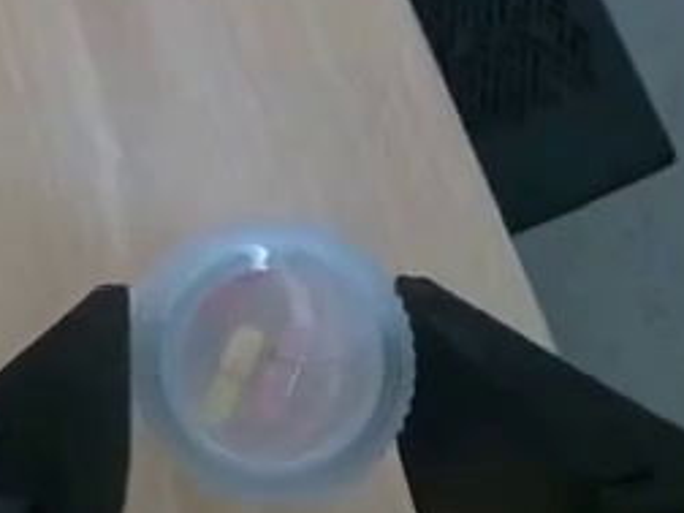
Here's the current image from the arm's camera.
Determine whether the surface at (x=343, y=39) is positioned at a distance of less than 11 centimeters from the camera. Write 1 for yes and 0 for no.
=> 0
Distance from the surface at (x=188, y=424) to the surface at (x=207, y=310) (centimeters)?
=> ~1.3 centimeters
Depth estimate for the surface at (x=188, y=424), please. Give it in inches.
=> ~3.8 inches
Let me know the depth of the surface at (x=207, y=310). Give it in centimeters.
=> ~9.8 centimeters
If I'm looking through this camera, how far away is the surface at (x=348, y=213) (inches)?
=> ~6.6 inches
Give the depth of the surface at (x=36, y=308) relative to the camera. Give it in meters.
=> ~0.150 meters
